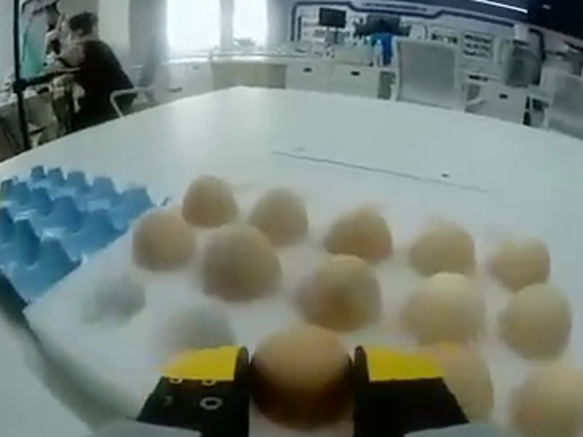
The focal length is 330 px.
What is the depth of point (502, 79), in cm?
263.9
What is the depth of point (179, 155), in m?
0.435
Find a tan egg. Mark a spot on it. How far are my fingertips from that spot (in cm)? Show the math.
Where the fingertips would meet: pixel (328, 327), depth ≈ 12.8 cm
Tan egg: pixel (339, 295), depth ≈ 14.6 cm
Ahead = object depth - fingertip depth = 14.6 - 12.8 = 1.8 cm
Right of the fingertips ≈ 0.6 cm
Down from the fingertips ≈ -0.8 cm
Straight-line distance = sqrt(ahead^2 + right^2 + down^2) = sqrt(1.8^2 + 0.6^2 + (-0.8)^2) = 2.1 cm
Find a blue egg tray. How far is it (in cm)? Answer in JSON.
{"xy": [54, 219], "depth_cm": 22.0}
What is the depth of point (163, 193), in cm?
32.6
